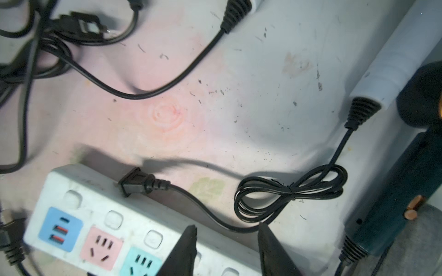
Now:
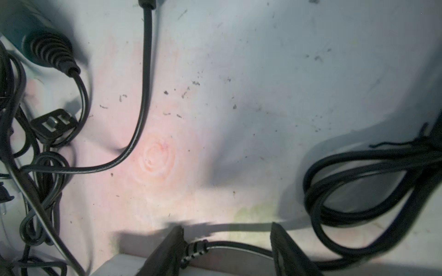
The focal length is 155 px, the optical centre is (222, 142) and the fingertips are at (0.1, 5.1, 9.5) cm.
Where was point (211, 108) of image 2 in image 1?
[222, 112]
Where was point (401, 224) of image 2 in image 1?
[270, 219]
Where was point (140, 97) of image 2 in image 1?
[181, 70]
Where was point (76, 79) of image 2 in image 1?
[135, 13]
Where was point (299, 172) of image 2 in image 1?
[246, 174]
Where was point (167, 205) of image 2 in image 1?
[154, 150]
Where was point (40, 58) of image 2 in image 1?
out of view
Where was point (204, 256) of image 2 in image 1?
[163, 193]
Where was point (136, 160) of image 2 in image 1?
[146, 106]
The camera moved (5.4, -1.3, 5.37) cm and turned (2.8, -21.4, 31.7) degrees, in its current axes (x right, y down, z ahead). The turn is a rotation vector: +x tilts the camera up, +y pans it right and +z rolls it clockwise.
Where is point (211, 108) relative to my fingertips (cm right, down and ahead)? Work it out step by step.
Match in image 1: (222, 112)
Lens distortion: small
Without the rotation = (222, 112) rotated by (-2.8, 21.4, -31.7) degrees = (264, 107)
Parallax in x = 264 - 211 = 53 px
Pixels from centre = 264 - 222 = 42 px
Depth = (focal length * move right - pixels from centre * move ahead) / parallax = (155 * 5.4 - 42 * 5.37) / 53 = (837 - 225.54) / 53 = 611.46 / 53 = 11.5 cm
Right of the camera = (x - centre x) * depth / focal length = (211 - 222) * 11.5 / 155 = -0.8 cm
Down from the camera = (y - centre y) * depth / focal length = (108 - 142) * 11.5 / 155 = -2.5 cm
Offset = (right, down, depth) - fingertips = (-0.8, -2.5, 11.5) - (0.1, 5.1, 9.5) = (-0.9, -7.6, 2.0) cm
Between the fingers? no
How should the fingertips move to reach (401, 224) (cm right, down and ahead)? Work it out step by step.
Match in image 1: (270, 219)
Lens distortion: small, but non-square pixels can throw off triangulation
Depth by eye ~ 8.2 cm
Right of the camera ~ 9.5 cm
Down from the camera ~ 4.0 cm
Offset = (right, down, depth) - fingertips = (9.5, 4.0, 8.2) - (0.1, 5.1, 9.5) = (9.4, -1.1, -1.3) cm
Between the fingers? no
